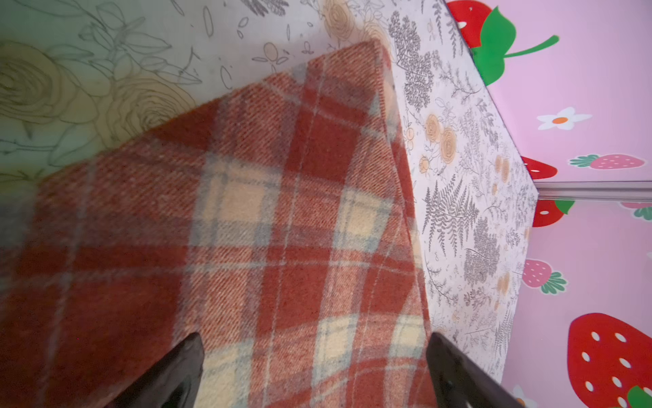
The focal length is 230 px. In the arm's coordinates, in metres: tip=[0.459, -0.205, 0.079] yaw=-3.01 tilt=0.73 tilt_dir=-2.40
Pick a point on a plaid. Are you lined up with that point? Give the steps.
Plaid: pixel (236, 228)
Spot straight below the gripper: (261, 299)
Error right in the picture ≈ -0.014 m
Error up in the picture ≈ 0.041 m
Picture right, in the arm's axes = (cos(yaw), sin(yaw)) = (cos(-3.01), sin(-3.01)) = (-0.991, -0.131)
Picture up, in the arm's axes = (-sin(yaw), cos(yaw)) = (0.131, -0.991)
Move = error right × picture right + error up × picture up = -0.014 × (-0.991, -0.131) + 0.041 × (0.131, -0.991) = (0.019, -0.039) m
Target = tip + move = (0.459, -0.205) + (0.019, -0.039) = (0.478, -0.244) m
Distance to move = √(0.019² + (-0.039)²) = 0.043 m
Lined up (within 0.02 m)? 0.043 ≥ 0.02, so no
